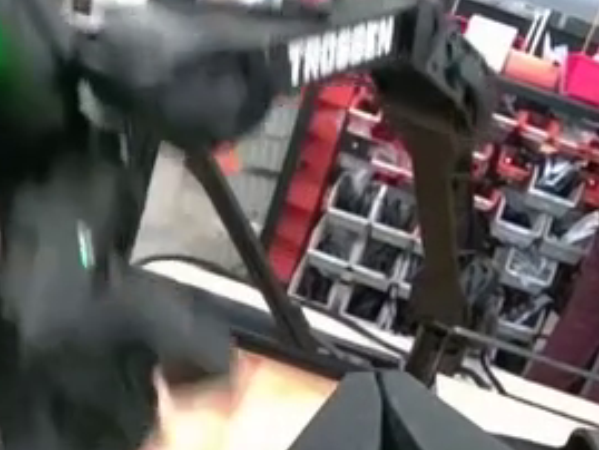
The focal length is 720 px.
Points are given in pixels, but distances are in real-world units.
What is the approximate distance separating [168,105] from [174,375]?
0.419 feet

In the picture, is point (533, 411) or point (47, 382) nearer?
point (47, 382)

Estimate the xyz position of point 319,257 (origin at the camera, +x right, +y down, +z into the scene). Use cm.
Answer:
(6.3, 10.7, 233.0)

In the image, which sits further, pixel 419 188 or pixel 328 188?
pixel 328 188

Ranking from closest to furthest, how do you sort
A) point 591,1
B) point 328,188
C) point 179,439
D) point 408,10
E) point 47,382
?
point 47,382 < point 408,10 < point 179,439 < point 328,188 < point 591,1

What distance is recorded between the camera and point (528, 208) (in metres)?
2.155

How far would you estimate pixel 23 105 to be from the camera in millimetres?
262

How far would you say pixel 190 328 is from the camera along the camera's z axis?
22.9 cm

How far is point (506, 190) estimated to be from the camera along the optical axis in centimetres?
218.4

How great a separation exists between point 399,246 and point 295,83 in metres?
1.870

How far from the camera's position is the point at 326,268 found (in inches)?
91.63

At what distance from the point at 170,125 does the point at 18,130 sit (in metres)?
0.068

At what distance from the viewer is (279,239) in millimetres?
2568

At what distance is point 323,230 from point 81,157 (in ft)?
6.778

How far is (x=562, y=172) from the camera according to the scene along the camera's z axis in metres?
2.112

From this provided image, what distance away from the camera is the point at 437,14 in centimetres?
48.1

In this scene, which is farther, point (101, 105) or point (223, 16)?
point (223, 16)

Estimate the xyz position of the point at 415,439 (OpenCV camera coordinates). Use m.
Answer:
(0.013, 0.024, 0.079)

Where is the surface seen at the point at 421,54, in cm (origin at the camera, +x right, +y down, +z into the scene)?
(7.9, -10.9, 47.4)

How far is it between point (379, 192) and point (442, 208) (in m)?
1.656

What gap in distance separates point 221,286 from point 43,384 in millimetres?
595

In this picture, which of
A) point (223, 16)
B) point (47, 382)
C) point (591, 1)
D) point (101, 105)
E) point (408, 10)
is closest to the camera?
point (47, 382)

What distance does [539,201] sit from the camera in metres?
2.135
